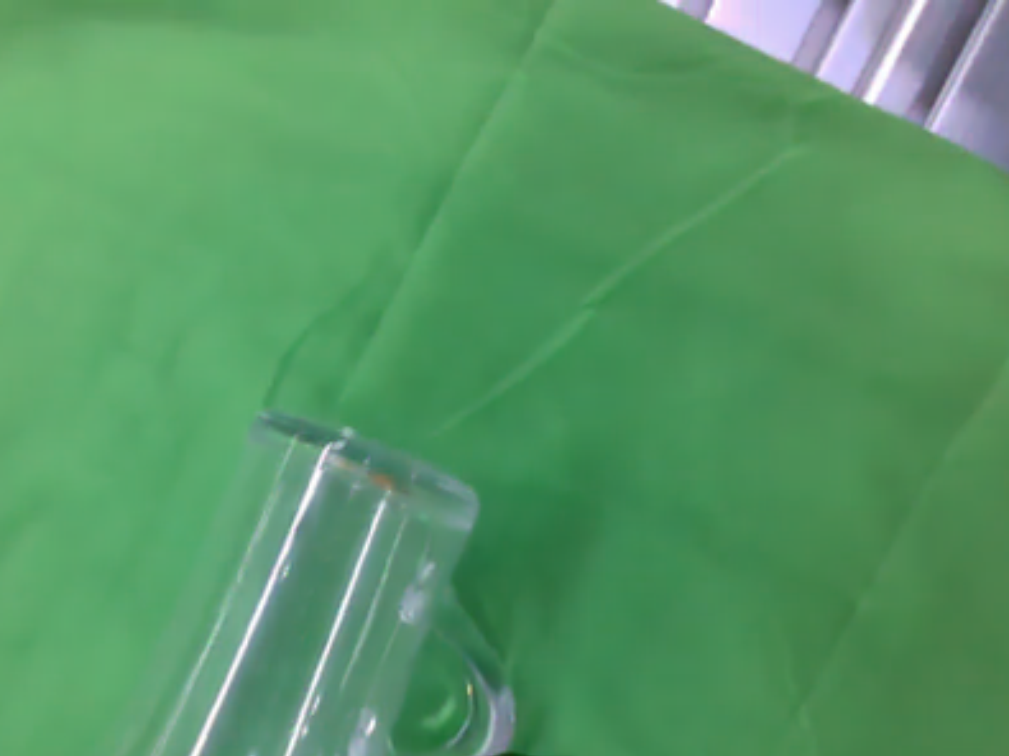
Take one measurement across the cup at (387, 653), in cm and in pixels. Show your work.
Real size ≈ 11.3 cm
Endpoints: (194, 576), (511, 704)
Size in pixels = √((511 − 194)² + (704 − 576)²) = 342 px
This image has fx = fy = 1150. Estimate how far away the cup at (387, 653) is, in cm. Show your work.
Depth = focal length × real size / size in pixels = 1150 × 11.3 / 342 = 38.0 cm
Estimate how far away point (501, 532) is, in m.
0.378
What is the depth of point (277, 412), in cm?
37.9
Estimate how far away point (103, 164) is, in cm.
37.8
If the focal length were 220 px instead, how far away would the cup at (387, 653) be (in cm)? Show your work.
Depth = focal length × real size / size in pixels = 220 × 11.3 / 342 = 7.3 cm
